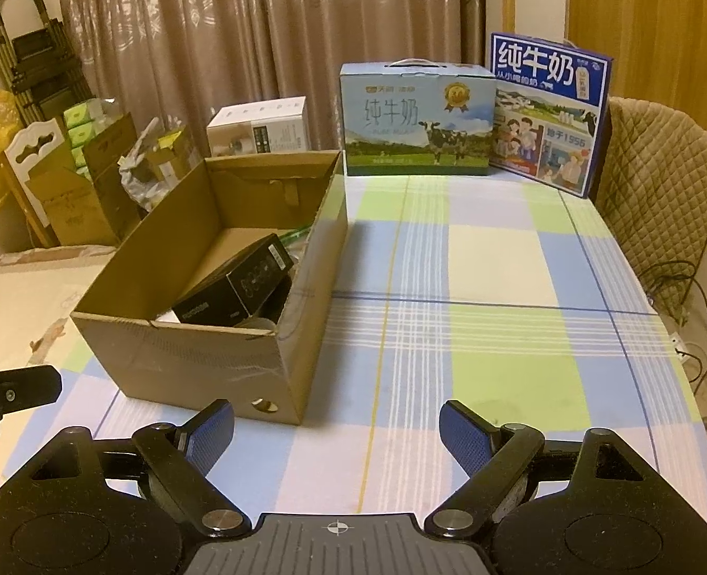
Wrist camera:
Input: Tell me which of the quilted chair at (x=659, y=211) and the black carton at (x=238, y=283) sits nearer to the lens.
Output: The black carton
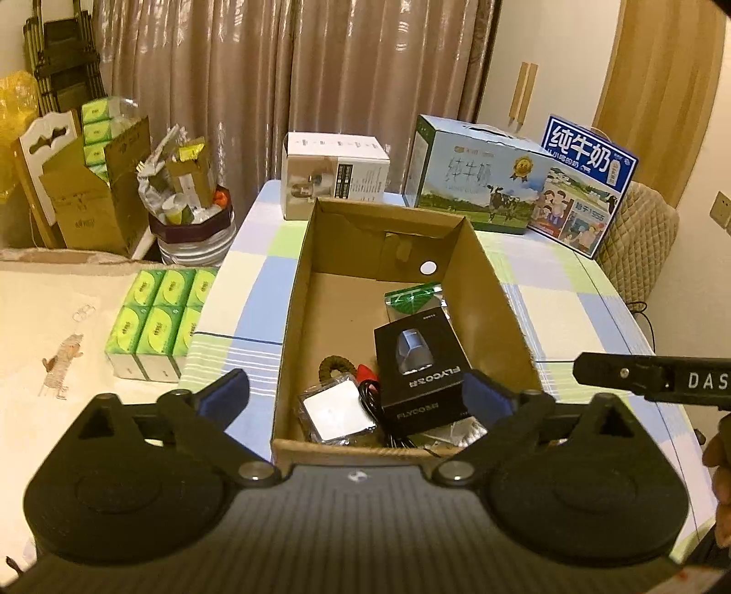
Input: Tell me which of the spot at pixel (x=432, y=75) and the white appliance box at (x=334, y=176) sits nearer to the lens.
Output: The white appliance box at (x=334, y=176)
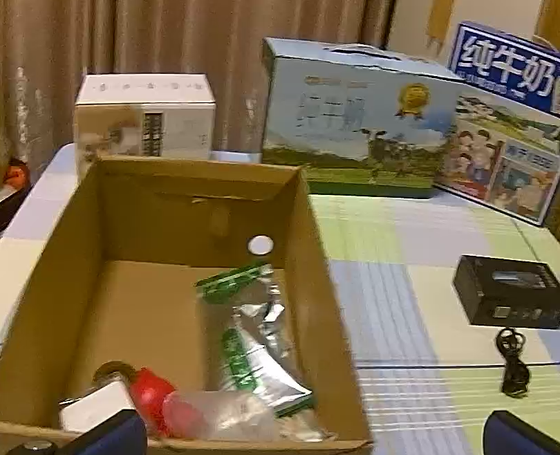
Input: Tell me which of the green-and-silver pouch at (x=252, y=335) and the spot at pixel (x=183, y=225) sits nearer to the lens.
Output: The green-and-silver pouch at (x=252, y=335)
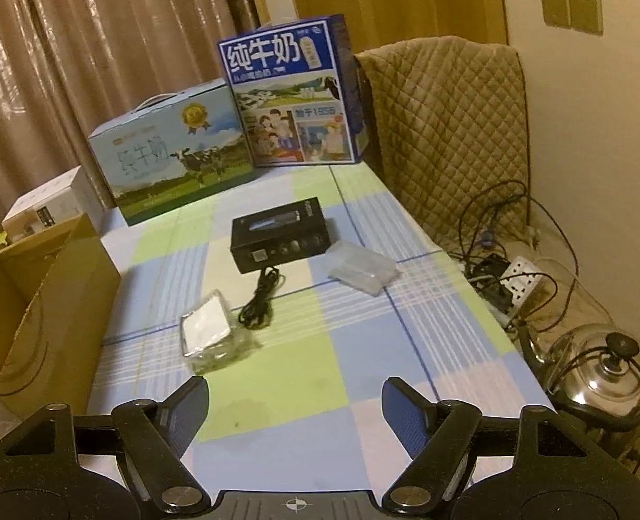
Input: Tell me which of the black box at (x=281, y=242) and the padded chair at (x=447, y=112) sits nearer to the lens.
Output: The black box
